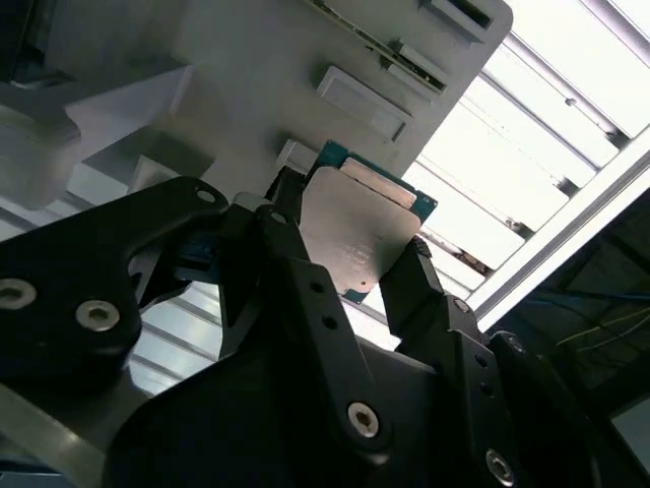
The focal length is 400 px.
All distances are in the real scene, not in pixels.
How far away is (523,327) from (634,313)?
345 millimetres

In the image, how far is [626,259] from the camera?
1.18 m

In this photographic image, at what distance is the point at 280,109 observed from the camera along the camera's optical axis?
240 millimetres

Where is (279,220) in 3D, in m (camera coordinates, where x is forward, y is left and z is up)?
(0.114, 0.012, 0.006)

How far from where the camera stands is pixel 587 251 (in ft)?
3.84

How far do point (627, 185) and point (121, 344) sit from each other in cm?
31.3

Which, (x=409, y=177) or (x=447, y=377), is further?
(x=409, y=177)

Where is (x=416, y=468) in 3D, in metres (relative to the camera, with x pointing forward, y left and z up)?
(0.067, -0.016, -0.038)

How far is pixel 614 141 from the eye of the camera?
0.25 metres

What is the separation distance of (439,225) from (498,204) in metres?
0.04

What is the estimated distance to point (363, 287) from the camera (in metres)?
0.16

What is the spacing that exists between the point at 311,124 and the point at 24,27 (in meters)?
0.16

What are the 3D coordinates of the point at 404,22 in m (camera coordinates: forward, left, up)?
(0.216, -0.044, 0.118)

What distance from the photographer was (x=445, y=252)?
29.4 cm

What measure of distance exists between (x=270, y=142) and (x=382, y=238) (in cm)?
13.1

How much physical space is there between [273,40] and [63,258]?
0.627 feet

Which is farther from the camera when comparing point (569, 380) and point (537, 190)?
point (569, 380)

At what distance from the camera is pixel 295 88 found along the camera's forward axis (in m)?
0.23

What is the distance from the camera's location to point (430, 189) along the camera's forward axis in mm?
269

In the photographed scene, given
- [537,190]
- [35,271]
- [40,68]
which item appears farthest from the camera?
[537,190]

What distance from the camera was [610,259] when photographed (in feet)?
3.88

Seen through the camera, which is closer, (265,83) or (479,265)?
(265,83)

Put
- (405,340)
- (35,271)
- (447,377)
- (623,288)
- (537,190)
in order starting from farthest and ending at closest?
(623,288) > (537,190) > (405,340) > (447,377) > (35,271)
